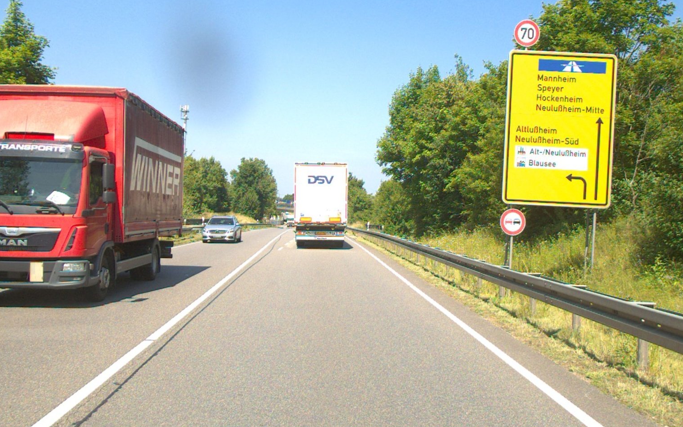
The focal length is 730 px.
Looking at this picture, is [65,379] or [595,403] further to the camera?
[65,379]

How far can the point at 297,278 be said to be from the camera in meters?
18.1

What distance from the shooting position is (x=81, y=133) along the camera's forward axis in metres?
13.0

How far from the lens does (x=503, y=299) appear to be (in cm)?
1345

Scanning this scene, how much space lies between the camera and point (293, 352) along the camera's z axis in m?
8.22

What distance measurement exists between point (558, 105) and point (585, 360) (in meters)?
10.2

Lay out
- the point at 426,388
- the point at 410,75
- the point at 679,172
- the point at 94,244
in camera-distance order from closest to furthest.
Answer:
the point at 426,388 < the point at 94,244 < the point at 679,172 < the point at 410,75

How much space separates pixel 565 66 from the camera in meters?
17.0

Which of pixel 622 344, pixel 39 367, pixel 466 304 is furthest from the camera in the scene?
pixel 466 304

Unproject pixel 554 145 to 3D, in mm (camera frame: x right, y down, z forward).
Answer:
(4967, -1508, 17049)

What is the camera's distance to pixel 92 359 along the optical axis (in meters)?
7.53

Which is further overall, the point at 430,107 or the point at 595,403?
the point at 430,107

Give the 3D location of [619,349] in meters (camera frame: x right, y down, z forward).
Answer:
(3.13, 1.46, 8.23)

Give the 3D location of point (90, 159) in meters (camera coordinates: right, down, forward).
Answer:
(-4.32, -0.89, 12.52)

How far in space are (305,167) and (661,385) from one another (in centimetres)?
2813

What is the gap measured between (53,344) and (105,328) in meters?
1.16

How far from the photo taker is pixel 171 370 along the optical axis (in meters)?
7.20

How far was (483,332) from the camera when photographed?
1008 cm

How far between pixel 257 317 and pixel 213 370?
379 centimetres

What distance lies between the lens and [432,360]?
788 cm

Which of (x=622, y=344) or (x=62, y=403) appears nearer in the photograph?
(x=62, y=403)

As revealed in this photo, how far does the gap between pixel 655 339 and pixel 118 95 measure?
11.0 metres

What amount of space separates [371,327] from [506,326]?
6.47 ft
